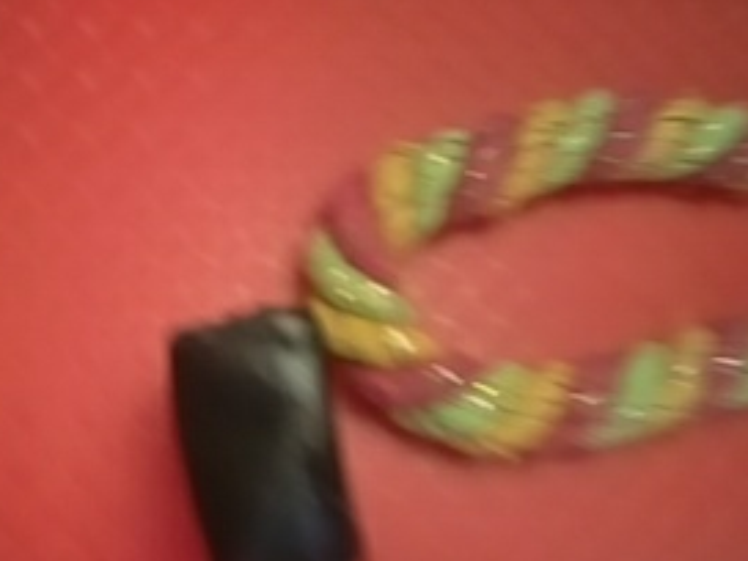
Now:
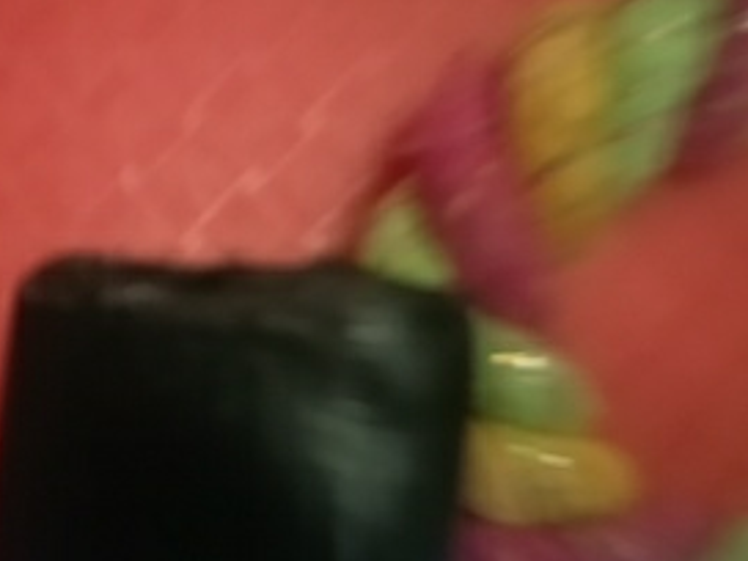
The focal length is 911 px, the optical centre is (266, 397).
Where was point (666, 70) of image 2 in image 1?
[444, 175]
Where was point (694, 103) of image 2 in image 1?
[459, 189]
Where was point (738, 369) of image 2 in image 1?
[512, 321]
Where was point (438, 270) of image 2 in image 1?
[346, 267]
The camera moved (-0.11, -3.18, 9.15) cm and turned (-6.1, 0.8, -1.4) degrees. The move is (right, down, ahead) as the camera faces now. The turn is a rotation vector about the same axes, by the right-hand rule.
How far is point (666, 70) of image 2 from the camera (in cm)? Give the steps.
Same point in image 1: (444, 175)
Lens distortion: too large to triangulate
Estimated depth ≈ 7.4 cm
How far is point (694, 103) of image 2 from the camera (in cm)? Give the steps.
Same point in image 1: (459, 189)
Lens distortion: too large to triangulate
Estimated depth ≈ 7.6 cm
